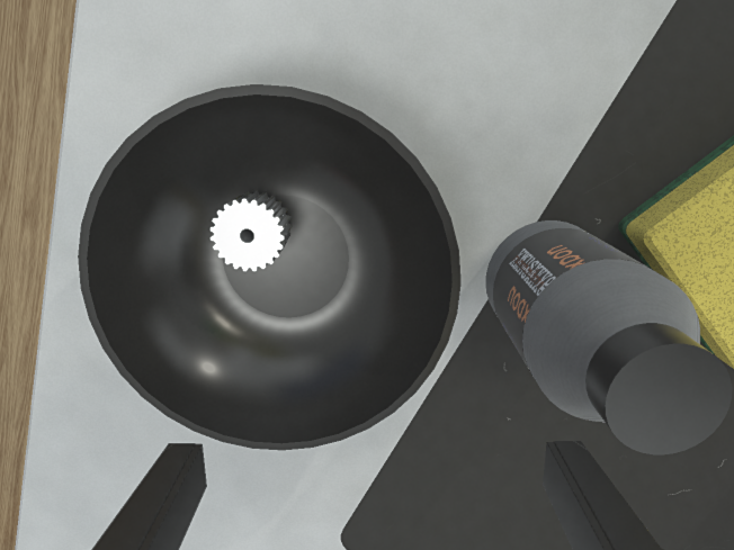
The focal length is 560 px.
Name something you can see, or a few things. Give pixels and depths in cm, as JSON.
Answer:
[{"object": "gear", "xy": [242, 239], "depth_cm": 20.1}, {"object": "bottle", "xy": [608, 337], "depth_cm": 14.3}, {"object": "bowl", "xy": [287, 318], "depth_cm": 23.0}]

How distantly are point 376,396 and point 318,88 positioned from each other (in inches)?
4.64

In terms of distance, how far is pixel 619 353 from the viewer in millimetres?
135

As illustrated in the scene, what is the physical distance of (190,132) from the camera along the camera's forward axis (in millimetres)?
188

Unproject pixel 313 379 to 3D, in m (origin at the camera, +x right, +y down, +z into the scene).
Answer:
(-0.022, 0.042, 0.225)

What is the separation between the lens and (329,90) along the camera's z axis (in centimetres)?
20.8

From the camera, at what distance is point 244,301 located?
22.8 cm

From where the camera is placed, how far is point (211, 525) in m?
0.265

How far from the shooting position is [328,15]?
0.200 metres

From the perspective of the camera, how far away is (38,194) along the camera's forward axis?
1.158 metres

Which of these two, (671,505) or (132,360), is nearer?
(132,360)

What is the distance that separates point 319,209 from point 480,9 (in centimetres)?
9.3

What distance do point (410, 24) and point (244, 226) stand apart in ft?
0.309

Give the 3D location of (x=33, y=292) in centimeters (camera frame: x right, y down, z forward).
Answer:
(-73.2, 4.0, 122.1)

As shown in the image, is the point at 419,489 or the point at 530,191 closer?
the point at 530,191

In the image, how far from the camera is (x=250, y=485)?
259 mm

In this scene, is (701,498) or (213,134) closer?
(213,134)

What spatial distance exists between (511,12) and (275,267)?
0.129m
